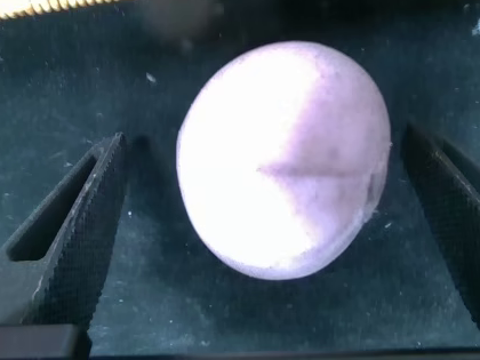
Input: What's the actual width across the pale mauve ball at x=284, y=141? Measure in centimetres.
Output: 5.6 centimetres
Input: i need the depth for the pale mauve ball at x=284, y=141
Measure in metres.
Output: 0.085 metres
